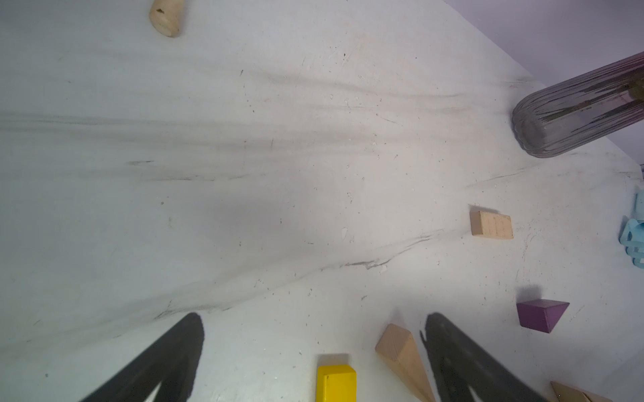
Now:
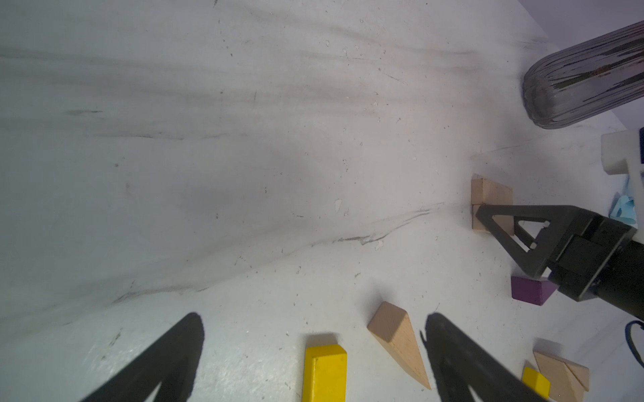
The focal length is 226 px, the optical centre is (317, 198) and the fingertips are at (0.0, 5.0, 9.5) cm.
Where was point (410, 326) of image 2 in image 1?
[415, 346]
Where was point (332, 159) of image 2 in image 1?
[338, 193]
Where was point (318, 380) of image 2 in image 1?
[329, 397]
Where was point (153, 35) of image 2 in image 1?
[193, 100]
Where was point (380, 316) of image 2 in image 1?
[387, 338]
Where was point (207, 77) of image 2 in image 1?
[234, 130]
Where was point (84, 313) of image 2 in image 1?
[130, 328]
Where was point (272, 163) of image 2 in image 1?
[286, 198]
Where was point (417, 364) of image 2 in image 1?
[423, 384]
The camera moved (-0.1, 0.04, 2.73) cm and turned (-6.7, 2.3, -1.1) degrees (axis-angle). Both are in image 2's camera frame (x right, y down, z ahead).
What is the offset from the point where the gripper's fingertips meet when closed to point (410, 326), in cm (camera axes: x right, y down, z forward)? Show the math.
Same point in image 1: (415, 346)
Lens distortion: small
With the camera's turn undone = (415, 346) rotated by (6.7, -2.3, 1.1) degrees = (396, 310)
Disparity in y = 310 - 326 = -16 px
Pixels from centre = 310 - 198 = 112 px
Depth = (focal length * move down - pixels from centre * move ahead) / disparity = (226 * 0.04 - 112 * 2.73) / (-16) = (9.04 - 305.76) / (-16) = -296.72 / (-16) = 18.5 cm
Right of the camera: about 7.7 cm
Down from the camera: about 9.8 cm
Offset = (right, down, depth) - fingertips = (7.7, 9.8, 18.5) - (0.0, 5.0, 9.5) = (7.7, 4.8, 9.0) cm
Is that point where the fingertips would close? no
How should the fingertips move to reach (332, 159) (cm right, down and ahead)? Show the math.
Same point in image 1: (338, 193)
Lens distortion: small
With the camera's turn undone = (338, 193) rotated by (6.7, -2.3, 1.1) degrees = (329, 167)
Disparity in y = 167 - 159 = 8 px, too small to triangulate
Depth: about 19.7 cm
Right of the camera: about 1.3 cm
Down from the camera: about -3.1 cm
Offset = (right, down, depth) - fingertips = (1.3, -3.1, 19.7) - (0.0, 5.0, 9.5) = (1.3, -8.1, 10.2) cm
Is that point where the fingertips would close? no
